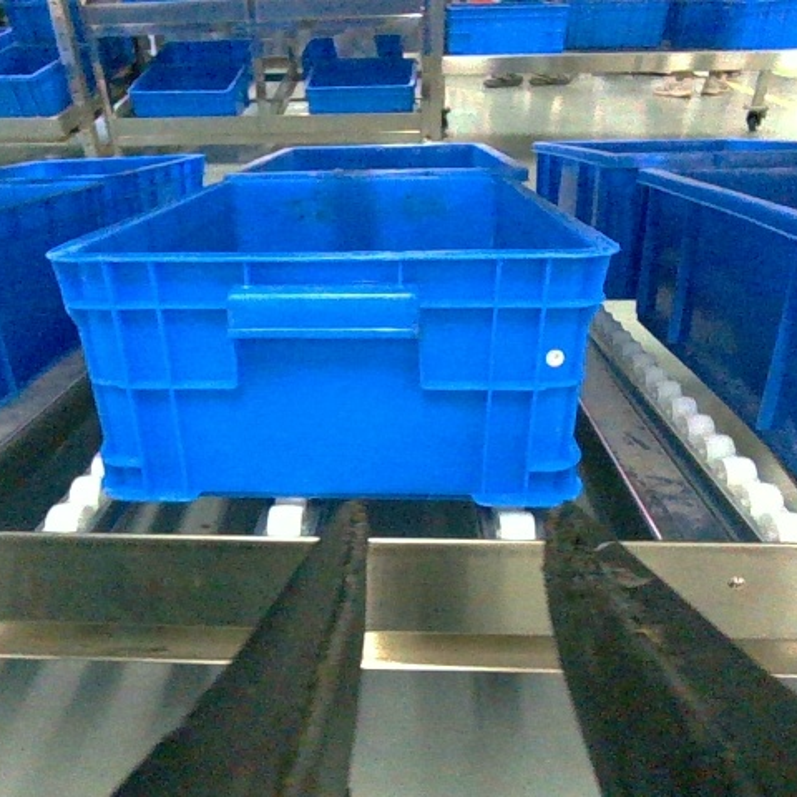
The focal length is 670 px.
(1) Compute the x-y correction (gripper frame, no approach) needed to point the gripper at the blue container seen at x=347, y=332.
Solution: 1.8 centimetres left / 7.2 centimetres down
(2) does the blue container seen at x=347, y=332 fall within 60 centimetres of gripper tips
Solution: yes
